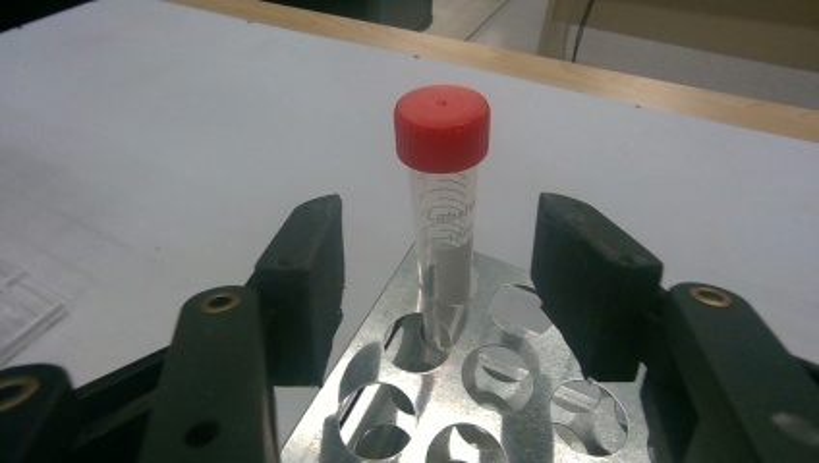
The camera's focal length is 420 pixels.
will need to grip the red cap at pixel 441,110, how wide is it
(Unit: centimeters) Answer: 1.9 centimeters.
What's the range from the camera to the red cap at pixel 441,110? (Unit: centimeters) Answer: 9.0 centimeters.
